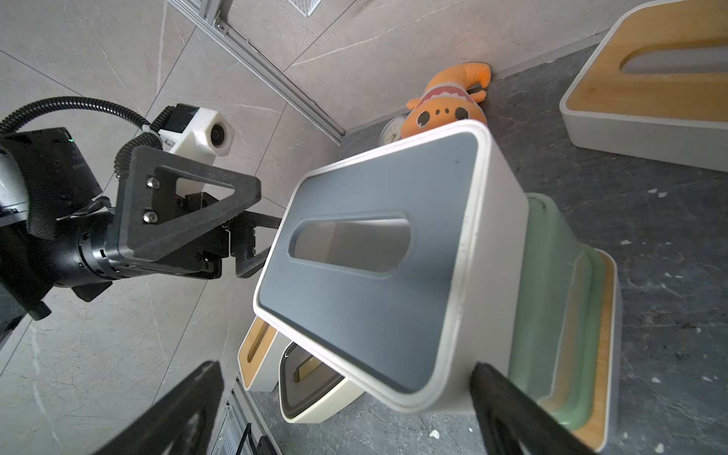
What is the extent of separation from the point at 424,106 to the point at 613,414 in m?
0.372

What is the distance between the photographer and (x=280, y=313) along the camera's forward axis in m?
0.156

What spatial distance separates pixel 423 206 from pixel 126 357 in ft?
2.388

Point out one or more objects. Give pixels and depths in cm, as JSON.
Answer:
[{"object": "grey lid", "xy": [373, 295], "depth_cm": 12.1}]

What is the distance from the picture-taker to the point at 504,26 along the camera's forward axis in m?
0.414

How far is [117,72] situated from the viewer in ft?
1.612

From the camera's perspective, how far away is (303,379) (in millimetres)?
407

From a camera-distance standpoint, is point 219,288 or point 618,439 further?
point 219,288

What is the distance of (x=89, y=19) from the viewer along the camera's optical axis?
0.462m

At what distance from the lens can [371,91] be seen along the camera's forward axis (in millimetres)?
635

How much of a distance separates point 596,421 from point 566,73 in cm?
40.2

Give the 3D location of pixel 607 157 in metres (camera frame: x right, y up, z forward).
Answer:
(0.274, 0.074, 0.307)

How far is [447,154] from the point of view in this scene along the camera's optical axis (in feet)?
0.403

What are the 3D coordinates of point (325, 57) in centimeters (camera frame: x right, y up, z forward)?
(-9.0, 36.5, 58.8)

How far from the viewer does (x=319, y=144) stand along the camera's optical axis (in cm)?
80.3

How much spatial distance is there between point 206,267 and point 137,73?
1.803ft

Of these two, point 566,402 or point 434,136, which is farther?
point 566,402

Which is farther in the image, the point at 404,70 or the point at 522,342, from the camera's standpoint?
the point at 404,70
